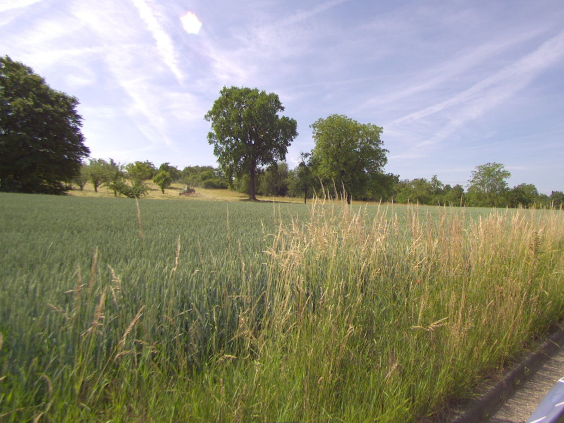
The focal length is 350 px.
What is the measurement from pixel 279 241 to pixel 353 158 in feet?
167

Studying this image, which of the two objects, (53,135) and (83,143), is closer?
(53,135)

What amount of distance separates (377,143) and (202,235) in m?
53.7

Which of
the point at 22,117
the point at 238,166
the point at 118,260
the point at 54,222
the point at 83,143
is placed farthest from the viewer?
the point at 238,166

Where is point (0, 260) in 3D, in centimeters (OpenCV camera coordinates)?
(-270, 45, 343)

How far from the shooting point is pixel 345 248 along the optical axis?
5.50 metres

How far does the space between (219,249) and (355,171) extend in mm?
54082

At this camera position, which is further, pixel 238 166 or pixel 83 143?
pixel 238 166

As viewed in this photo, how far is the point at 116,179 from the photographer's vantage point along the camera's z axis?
163 ft

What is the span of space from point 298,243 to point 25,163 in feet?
115

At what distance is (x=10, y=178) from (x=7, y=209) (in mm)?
28630

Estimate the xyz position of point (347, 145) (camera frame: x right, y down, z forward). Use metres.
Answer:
(10.25, -10.00, 54.54)

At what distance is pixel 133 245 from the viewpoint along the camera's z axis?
4.65 metres

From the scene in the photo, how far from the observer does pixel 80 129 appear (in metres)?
38.1

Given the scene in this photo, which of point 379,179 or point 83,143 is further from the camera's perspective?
point 379,179

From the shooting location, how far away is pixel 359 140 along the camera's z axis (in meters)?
61.5

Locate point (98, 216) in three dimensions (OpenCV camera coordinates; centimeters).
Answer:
(-466, 11, 901)

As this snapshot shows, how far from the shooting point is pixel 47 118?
35347mm

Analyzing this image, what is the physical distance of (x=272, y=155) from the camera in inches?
2760

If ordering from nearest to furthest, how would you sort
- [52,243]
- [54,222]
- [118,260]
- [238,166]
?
[118,260]
[52,243]
[54,222]
[238,166]

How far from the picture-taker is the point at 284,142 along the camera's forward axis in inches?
2324

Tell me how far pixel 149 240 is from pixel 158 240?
27 centimetres

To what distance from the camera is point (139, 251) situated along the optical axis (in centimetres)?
413
